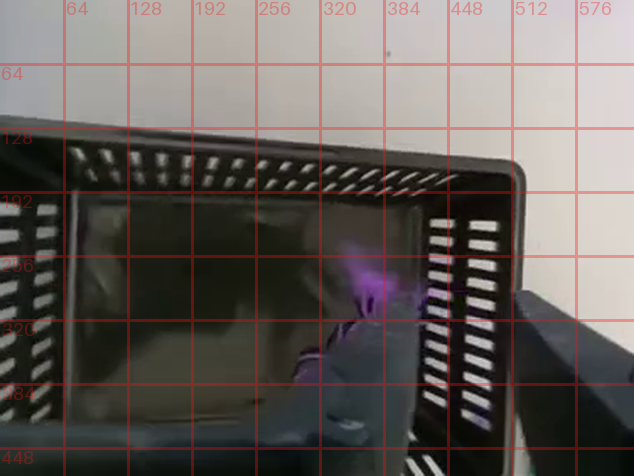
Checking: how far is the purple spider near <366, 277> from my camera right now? 0.221 meters
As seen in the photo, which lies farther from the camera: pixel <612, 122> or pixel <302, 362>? pixel <612, 122>
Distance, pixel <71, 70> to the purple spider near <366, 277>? 0.128 meters
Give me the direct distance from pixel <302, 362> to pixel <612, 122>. 0.189 meters
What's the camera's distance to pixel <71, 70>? 0.194 meters
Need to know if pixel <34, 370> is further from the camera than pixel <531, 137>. no
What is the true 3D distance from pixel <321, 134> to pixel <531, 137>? 0.101 meters
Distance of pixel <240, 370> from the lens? 0.213 meters
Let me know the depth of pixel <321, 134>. 0.217 meters
